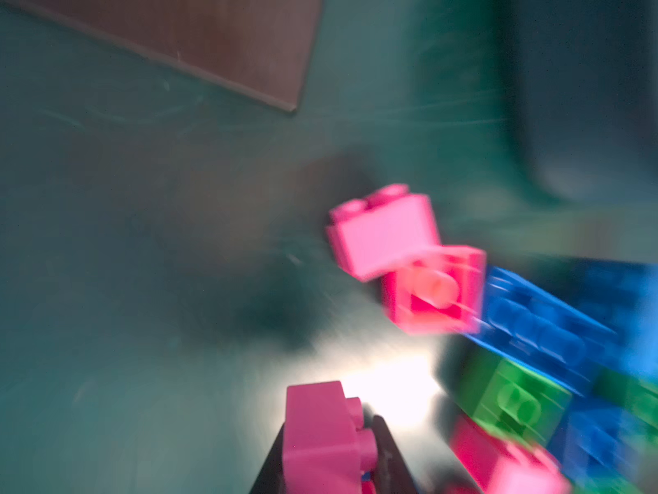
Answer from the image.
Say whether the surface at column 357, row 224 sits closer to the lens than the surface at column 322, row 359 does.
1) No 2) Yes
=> 2)
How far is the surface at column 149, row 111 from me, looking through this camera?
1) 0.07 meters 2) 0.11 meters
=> 2)
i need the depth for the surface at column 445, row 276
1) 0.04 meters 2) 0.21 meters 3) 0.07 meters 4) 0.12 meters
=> 4)
